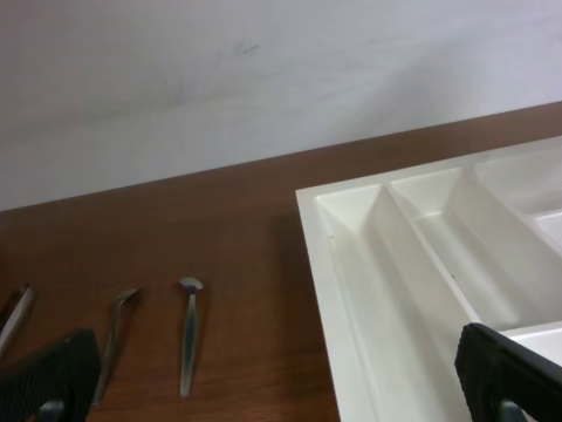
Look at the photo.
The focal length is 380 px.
pixel column 316, row 246 depth from viewpoint: 337 millimeters
pixel column 269, row 197 depth from viewpoint: 515 millimeters
pixel column 399, row 144 depth from viewpoint: 573 millimeters
pixel column 321, row 294 depth from viewpoint: 286 millimeters
pixel column 5, row 101 depth from viewpoint: 567 millimeters
